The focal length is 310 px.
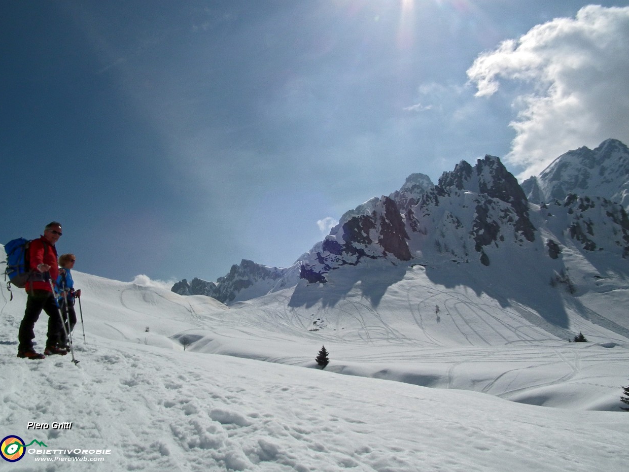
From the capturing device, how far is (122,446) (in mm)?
3216

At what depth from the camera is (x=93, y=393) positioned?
447 cm

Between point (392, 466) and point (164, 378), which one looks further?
point (164, 378)

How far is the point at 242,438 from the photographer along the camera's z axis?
3555 millimetres

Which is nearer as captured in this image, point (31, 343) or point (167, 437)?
point (167, 437)

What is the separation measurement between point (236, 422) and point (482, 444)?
3.31 m

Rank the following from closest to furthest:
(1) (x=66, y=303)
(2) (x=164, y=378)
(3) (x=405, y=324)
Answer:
1. (2) (x=164, y=378)
2. (1) (x=66, y=303)
3. (3) (x=405, y=324)

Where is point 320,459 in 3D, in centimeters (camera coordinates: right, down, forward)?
(6, 239, 329)

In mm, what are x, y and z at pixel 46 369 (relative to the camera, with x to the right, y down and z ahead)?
(-4490, 2256, 5131)

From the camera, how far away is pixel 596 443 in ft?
16.8

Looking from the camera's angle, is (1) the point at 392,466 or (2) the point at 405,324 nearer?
(1) the point at 392,466

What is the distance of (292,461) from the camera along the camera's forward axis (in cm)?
314

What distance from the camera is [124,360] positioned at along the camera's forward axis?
6.42m

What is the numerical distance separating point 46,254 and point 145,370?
10.8ft

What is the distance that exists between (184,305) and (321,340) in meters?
27.0

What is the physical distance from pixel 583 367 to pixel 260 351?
1193 inches

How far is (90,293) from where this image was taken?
47.1 m

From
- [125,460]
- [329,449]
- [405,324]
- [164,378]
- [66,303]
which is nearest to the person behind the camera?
[125,460]

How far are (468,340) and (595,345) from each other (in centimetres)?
2075

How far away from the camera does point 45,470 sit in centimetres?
272

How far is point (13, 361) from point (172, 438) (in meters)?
3.92

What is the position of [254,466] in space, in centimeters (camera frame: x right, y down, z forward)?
(-59, 228, 303)

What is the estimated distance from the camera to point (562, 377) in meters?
24.2
